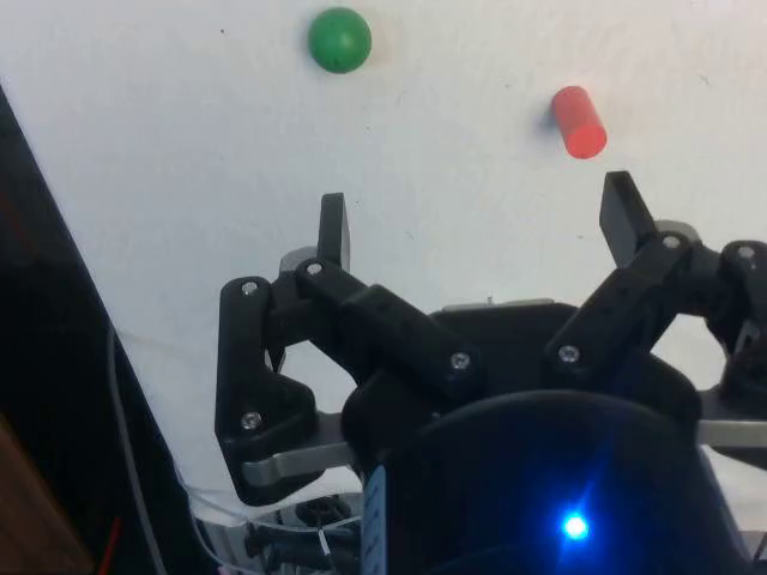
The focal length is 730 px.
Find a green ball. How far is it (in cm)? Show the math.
Location: (339, 32)
Edge pixels: (308, 40), (370, 40)
Apparent size = 370 - 308 = 62 px
True size ≈ 4.3 cm
Distance = focal length · true size / apparent size = 730 · 4.3 / 62 = 50.6 cm
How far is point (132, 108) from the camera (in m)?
0.570
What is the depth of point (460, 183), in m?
0.612
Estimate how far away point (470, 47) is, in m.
0.533
